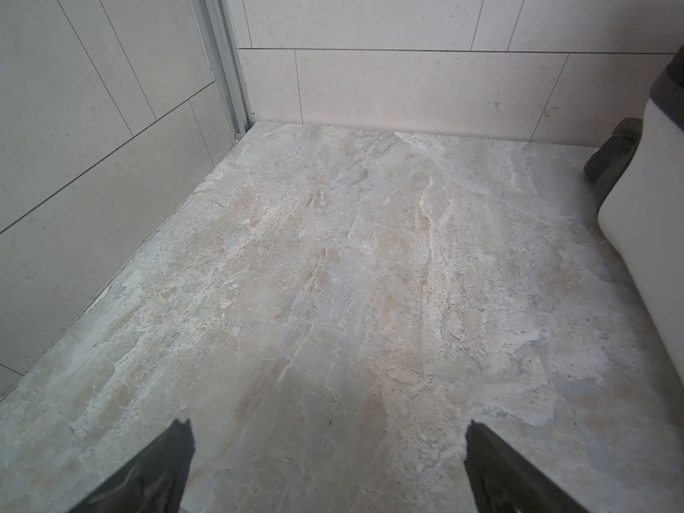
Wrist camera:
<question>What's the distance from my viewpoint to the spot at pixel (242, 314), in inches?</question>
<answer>Close to 8.1 inches.</answer>
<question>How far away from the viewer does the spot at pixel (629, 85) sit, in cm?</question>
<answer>The depth is 33.6 centimetres.</answer>
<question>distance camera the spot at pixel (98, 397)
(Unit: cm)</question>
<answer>16.9 centimetres, roughly.</answer>
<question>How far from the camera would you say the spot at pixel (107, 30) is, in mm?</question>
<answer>Depth: 253 millimetres.</answer>
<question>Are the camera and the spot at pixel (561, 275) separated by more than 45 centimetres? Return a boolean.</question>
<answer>False</answer>
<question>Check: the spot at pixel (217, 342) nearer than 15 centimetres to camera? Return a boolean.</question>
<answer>False</answer>
